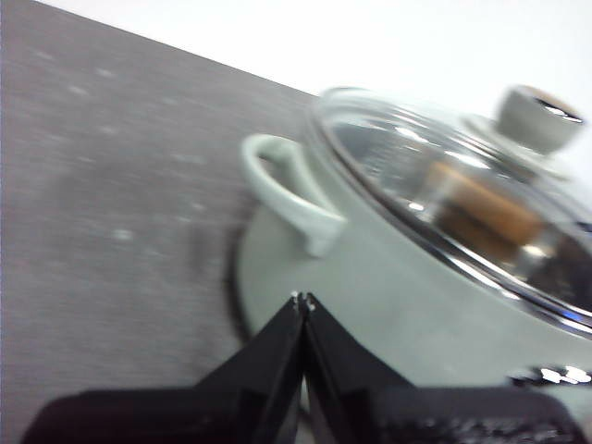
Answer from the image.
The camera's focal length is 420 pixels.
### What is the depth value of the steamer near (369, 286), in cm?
19.1

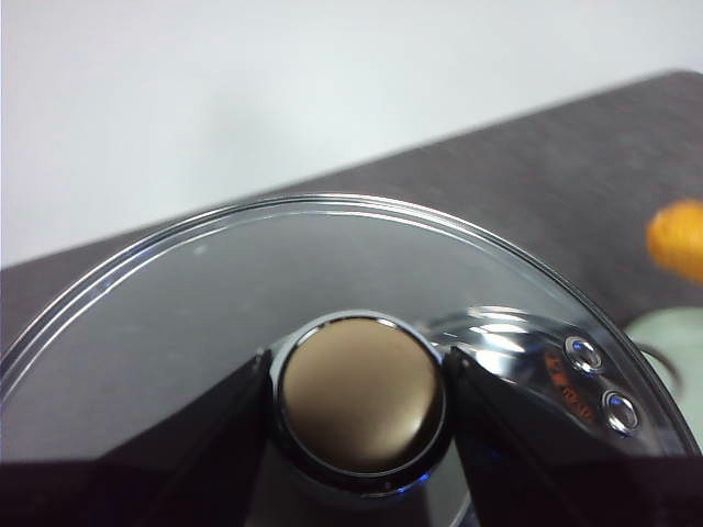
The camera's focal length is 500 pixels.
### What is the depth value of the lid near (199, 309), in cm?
17.7

